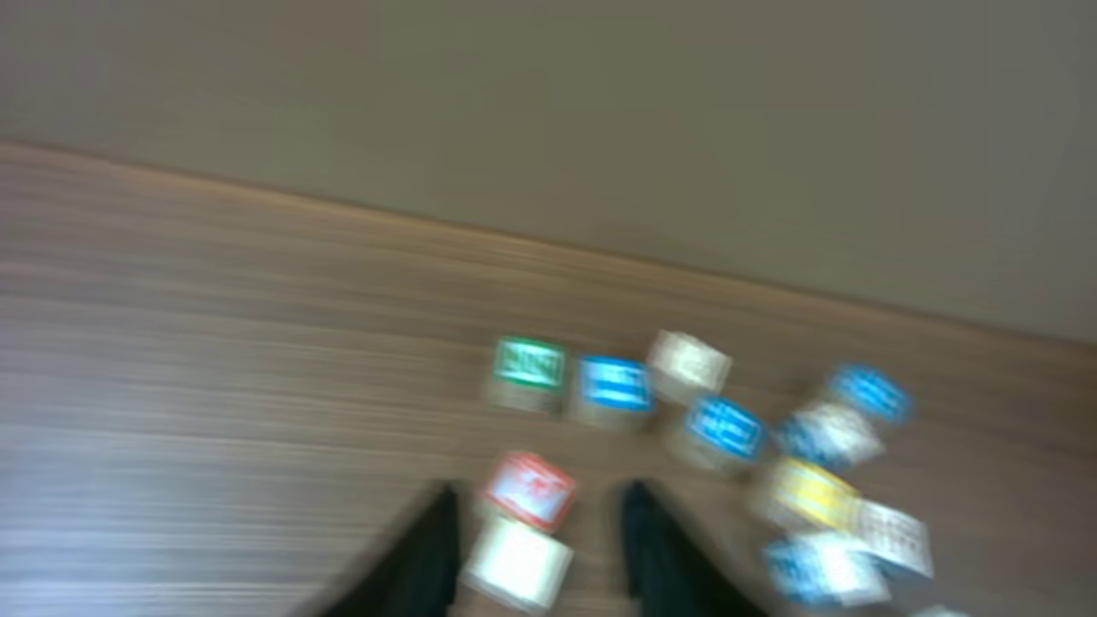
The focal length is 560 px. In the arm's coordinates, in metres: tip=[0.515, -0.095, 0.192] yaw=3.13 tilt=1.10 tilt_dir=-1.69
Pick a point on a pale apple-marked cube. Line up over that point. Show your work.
Pale apple-marked cube: at (688, 365)
Going straight down, the gripper lands: below the picture
Error right in the picture ≈ 0.125 m
Error up in the picture ≈ 0.145 m
Picture right, in the arm's axes = (cos(yaw), sin(yaw)) = (cos(3.13), sin(3.13)) = (-1.000, 0.012)
Picture up, in the arm's axes = (-sin(yaw), cos(yaw)) = (-0.012, -1.000)
Move = error right * picture right + error up * picture up = 0.125 * (-1.000, 0.012) + 0.145 * (-0.012, -1.000) = (-0.127, -0.143) m
Target = tip + move = (0.515, -0.095) + (-0.127, -0.143) = (0.388, -0.238) m
Distance to move = sqrt((-0.127)^2 + (-0.143)^2) = 0.191 m
Already lined up (within 0.02 m)? 0.191 >= 0.02, so no
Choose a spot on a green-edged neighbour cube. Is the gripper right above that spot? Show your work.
Green-edged neighbour cube: at (527, 367)
Going straight down, the gripper lands: below the picture
Error right in the picture ≈ 0.026 m
Error up in the picture ≈ 0.131 m
Picture right, in the arm's axes = (cos(yaw), sin(yaw)) = (cos(3.13), sin(3.13)) = (-1.000, 0.012)
Picture up, in the arm's axes = (-sin(yaw), cos(yaw)) = (-0.012, -1.000)
Move = error right * picture right + error up * picture up = 0.026 * (-1.000, 0.012) + 0.131 * (-0.012, -1.000) = (-0.028, -0.131) m
Target = tip + move = (0.515, -0.095) + (-0.028, -0.131) = (0.487, -0.226) m
Distance to move = sqrt((-0.028)^2 + (-0.131)^2) = 0.134 m
Lined up (within 0.02 m)? 0.134 >= 0.02, so no
